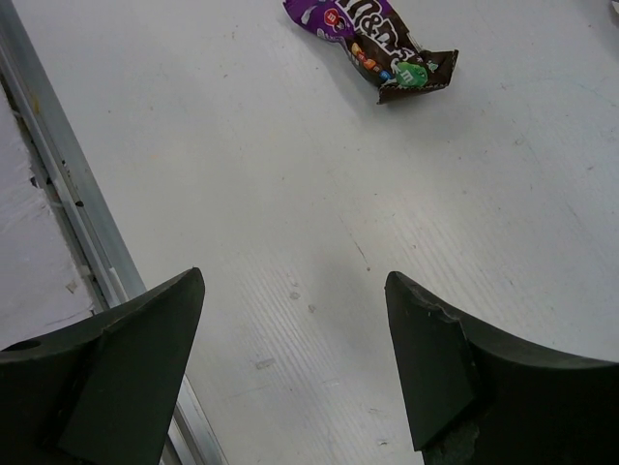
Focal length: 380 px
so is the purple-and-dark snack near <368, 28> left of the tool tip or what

no

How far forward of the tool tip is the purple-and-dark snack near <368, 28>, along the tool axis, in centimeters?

18.2

